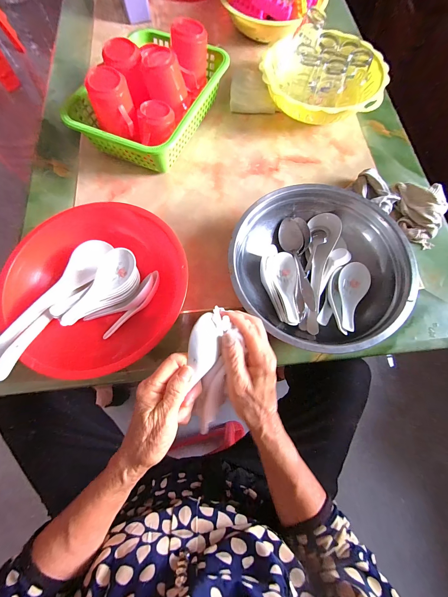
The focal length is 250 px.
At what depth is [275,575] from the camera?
21.7 cm

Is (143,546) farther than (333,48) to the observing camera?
No

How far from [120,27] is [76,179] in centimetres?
51.3

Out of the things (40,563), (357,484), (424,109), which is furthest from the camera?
(424,109)

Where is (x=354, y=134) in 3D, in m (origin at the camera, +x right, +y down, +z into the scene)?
(0.271, -0.340, 0.520)

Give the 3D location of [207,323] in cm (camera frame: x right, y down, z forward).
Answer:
(-1.8, 2.8, 27.2)

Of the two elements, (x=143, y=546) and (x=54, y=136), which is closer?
(x=143, y=546)

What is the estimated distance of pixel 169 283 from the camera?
14.92 inches

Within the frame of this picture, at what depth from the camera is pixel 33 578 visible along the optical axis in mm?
224

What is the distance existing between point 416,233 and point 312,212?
183 millimetres

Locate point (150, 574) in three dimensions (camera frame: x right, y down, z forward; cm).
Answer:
(-6.6, 24.6, 22.3)

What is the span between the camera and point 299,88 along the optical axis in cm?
54.1

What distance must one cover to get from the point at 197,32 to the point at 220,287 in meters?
0.448

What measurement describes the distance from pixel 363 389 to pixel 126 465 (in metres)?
0.387

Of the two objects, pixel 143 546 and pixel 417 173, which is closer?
pixel 143 546

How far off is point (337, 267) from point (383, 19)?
1264 mm

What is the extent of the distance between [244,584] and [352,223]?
0.459 meters

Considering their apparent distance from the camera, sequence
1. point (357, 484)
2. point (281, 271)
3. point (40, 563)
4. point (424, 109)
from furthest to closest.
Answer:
point (424, 109)
point (357, 484)
point (281, 271)
point (40, 563)

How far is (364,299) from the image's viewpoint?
382mm

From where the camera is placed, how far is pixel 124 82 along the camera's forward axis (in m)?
0.406

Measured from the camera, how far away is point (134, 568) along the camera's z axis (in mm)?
227

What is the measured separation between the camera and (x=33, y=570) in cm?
22.7

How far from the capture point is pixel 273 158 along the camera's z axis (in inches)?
19.92
